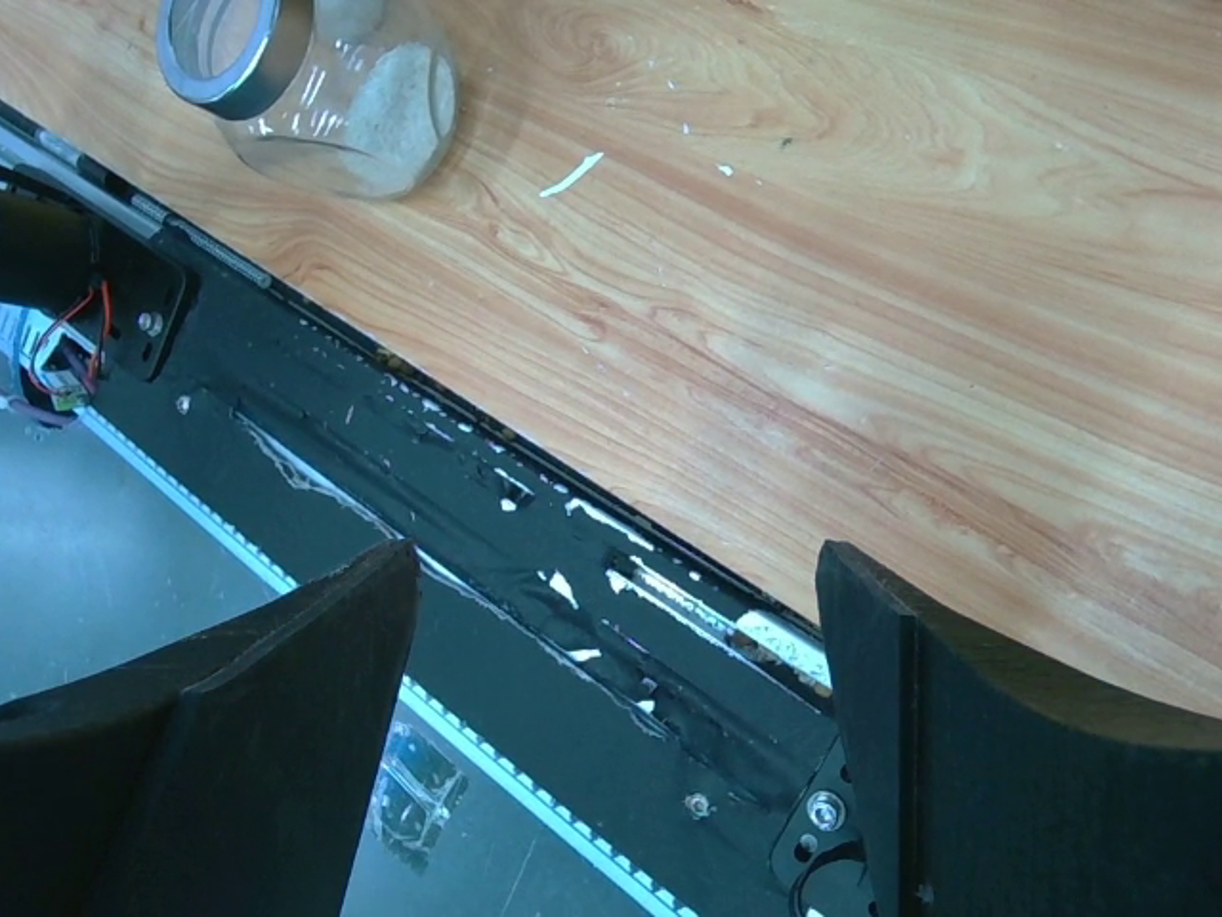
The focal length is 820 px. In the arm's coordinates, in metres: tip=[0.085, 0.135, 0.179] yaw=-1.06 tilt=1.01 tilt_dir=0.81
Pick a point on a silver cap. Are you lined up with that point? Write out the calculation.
Silver cap: at (230, 39)
Spot straight below the gripper: (831, 540)
Offset right in the image: about -0.202 m
Offset up in the image: about 0.189 m
Image right, in the arm's axes = (cos(yaw), sin(yaw)) = (cos(-1.06), sin(-1.06)) = (0.489, -0.872)
Image up, in the arm's axes = (-sin(yaw), cos(yaw)) = (0.872, 0.489)
Move = offset right * image right + offset up * image up = -0.202 * (0.489, -0.872) + 0.189 * (0.872, 0.489) = (0.066, 0.269) m
New position = tip + move = (0.085, 0.135) + (0.066, 0.269) = (0.151, 0.404) m
Length of the move = sqrt(0.066^2 + 0.269^2) = 0.277 m
Lined up (within 0.02 m)? 0.277 >= 0.02, so no
